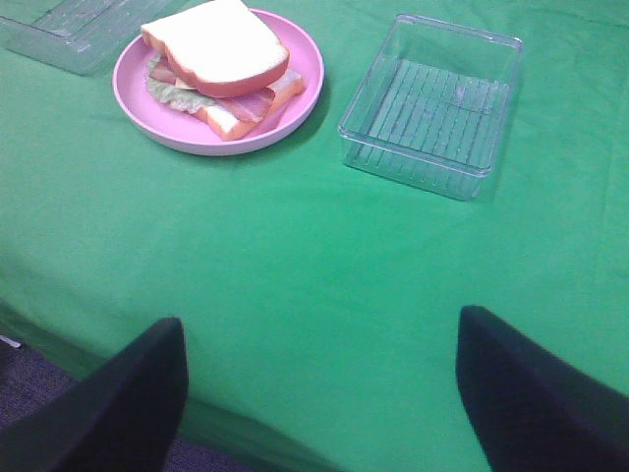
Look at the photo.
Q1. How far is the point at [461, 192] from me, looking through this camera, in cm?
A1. Somewhere near 42.9 centimetres.

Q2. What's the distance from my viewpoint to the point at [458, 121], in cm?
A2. It's about 49.3 centimetres away.

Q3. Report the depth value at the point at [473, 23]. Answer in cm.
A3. Looks like 58.9 centimetres.

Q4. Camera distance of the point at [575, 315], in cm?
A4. About 37.6 centimetres.

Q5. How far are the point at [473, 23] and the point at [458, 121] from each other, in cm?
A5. Roughly 17.2 centimetres.

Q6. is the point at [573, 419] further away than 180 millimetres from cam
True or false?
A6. False

